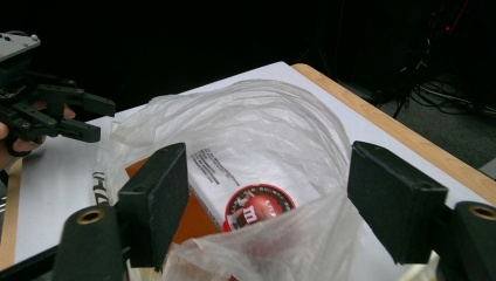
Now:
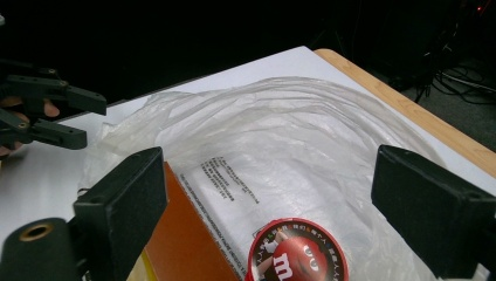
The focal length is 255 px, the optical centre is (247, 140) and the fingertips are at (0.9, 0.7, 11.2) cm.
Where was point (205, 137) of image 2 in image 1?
[194, 130]
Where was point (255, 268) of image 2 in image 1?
[230, 217]
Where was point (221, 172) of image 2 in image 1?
[209, 163]
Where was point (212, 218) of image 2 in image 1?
[201, 197]
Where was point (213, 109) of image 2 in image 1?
[201, 108]
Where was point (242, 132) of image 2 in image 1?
[225, 127]
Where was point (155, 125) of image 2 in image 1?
[155, 120]
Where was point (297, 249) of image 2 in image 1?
[261, 204]
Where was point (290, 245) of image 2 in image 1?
[256, 201]
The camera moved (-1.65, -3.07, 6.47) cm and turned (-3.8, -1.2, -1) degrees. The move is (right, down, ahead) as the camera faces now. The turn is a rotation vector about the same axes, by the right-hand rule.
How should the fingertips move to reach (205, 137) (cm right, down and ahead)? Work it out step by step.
Match in image 1: (194, 130)
Lens distortion: small
With the camera's turn undone = (194, 130) rotated by (3.8, 1.2, 1) degrees = (200, 112)
Disparity in y = 112 - 137 = -25 px
Pixels from centre = 112 - 140 = -28 px
Depth = (focal length * move down - pixels from centre * move ahead) / disparity = (255 * (-3.07) - (-28) * 6.47) / (-25) = (-782.85 - (-181.16)) / (-25) = -601.69 / (-25) = 24.1 cm
Right of the camera = (x - centre x) * depth / focal length = (205 - 247) * 24.1 / 255 = -4.0 cm
Down from the camera = (y - centre y) * depth / focal length = (137 - 140) * 24.1 / 255 = -0.3 cm
From the fingertips = (right, down, depth) - fingertips = (-4.0, -0.3, 24.1) - (0.9, 0.7, 11.2) = (-4.9, -1.0, 12.9) cm
Is that point where the fingertips would close? no
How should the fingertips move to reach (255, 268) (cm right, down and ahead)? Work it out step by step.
Match in image 1: (230, 217)
Lens distortion: small
With the camera's turn undone = (230, 217) rotated by (3.8, 1.2, 1) degrees = (234, 199)
Disparity in y = 199 - 268 = -69 px
Pixels from centre = 199 - 140 = 59 px
Depth = (focal length * move down - pixels from centre * move ahead) / disparity = (255 * (-3.07) - 59 * 6.47) / (-69) = (-782.85 - 381.73) / (-69) = -1164.58 / (-69) = 16.9 cm
Right of the camera = (x - centre x) * depth / focal length = (255 - 247) * 16.9 / 255 = 0.5 cm
Down from the camera = (y - centre y) * depth / focal length = (268 - 140) * 16.9 / 255 = 8.5 cm
From the fingertips = (right, down, depth) - fingertips = (0.5, 8.5, 16.9) - (0.9, 0.7, 11.2) = (-0.4, 7.8, 5.7) cm
Is that point where the fingertips would close? no
